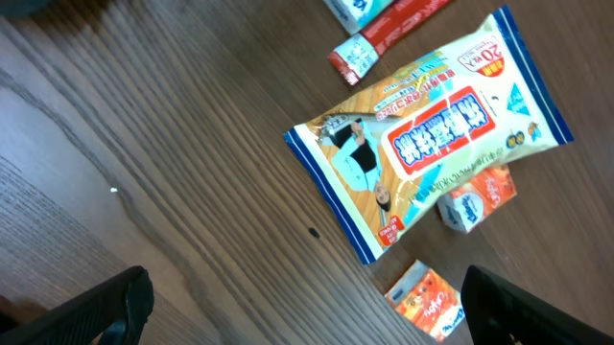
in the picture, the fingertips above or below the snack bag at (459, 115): below
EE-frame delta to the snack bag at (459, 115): right 12.7cm; up 0.2cm; forward 18.3cm
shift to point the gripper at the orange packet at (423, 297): right 11.0cm; down 16.3cm
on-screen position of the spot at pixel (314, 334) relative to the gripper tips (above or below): below
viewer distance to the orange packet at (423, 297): 29.4cm
